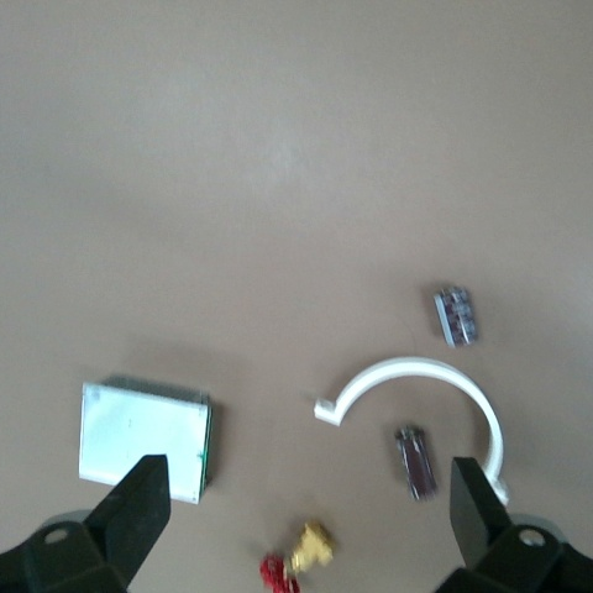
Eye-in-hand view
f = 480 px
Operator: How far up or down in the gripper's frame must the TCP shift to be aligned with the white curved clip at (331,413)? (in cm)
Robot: 6.9 down
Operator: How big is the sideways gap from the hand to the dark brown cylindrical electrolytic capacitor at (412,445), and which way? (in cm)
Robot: 7.8 right
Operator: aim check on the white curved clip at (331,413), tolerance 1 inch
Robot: No
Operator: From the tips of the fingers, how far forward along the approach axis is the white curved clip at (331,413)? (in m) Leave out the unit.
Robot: 0.286
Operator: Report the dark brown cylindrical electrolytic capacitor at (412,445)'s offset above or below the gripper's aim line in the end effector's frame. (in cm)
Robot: 9.8 down
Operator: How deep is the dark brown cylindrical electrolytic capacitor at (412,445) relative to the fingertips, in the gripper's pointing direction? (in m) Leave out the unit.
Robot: 0.280
